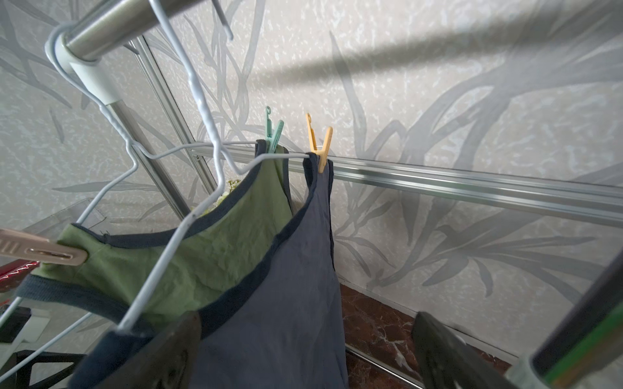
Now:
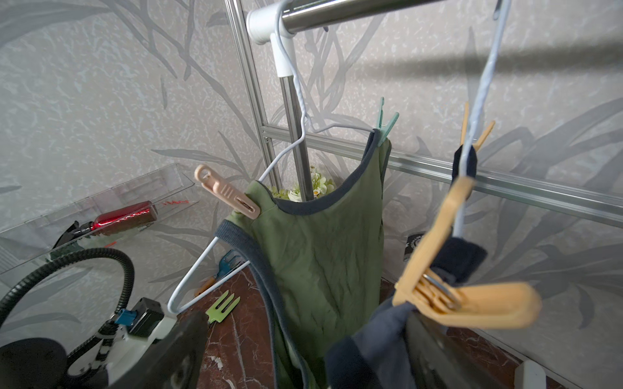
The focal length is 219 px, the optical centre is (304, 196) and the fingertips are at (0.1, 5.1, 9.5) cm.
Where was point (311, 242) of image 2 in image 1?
[187, 270]
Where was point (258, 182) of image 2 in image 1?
[73, 225]
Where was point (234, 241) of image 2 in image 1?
[42, 296]
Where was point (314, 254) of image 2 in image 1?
[198, 280]
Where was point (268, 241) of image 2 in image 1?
[114, 283]
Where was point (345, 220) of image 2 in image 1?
[238, 236]
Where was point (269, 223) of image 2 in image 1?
[107, 264]
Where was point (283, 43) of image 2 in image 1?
[88, 70]
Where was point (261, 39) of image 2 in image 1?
[68, 68]
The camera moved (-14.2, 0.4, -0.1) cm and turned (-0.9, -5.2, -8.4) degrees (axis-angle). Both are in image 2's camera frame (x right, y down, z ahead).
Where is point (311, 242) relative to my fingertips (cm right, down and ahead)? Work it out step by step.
Match in image 1: (187, 270)
Lens distortion: small
Without the rotation = (187, 270) rotated by (0.9, 5.2, 8.4) degrees = (203, 247)
Shift in x = 203 - 311 = -108 px
Pixels from centre = 203 - 304 = -101 px
Depth = (focal length * move right - pixels from centre * move ahead) / shift = (219 * (-14.2) - (-101) * (-0.1)) / (-108) = (-3109.8 - 10.1) / (-108) = -3119.9 / (-108) = 28.9 cm
Right of the camera: about 0.9 cm
Down from the camera: about 5.8 cm
Offset = (right, down, depth) - fingertips = (0.9, 5.8, 28.9) - (0.1, 5.1, 9.5) = (0.8, 0.7, 19.4) cm
Between the fingers? no
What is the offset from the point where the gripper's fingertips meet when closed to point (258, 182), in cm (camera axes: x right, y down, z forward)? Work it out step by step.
Match in image 1: (73, 225)
Lens distortion: small
Without the rotation = (73, 225) rotated by (0.9, 5.2, 8.4) degrees = (110, 189)
Shift in x = 110 - 258 = -148 px
Pixels from centre = 110 - 304 = -194 px
Depth = (focal length * move right - pixels from centre * move ahead) / shift = (219 * (-14.2) - (-194) * (-0.1)) / (-148) = (-3109.8 - 19.4) / (-148) = -3129.2 / (-148) = 21.1 cm
Right of the camera: about -4.5 cm
Down from the camera: about -1.2 cm
Offset = (right, down, depth) - fingertips = (-4.5, -1.2, 21.1) - (0.1, 5.1, 9.5) = (-4.6, -6.3, 11.6) cm
Between the fingers? no
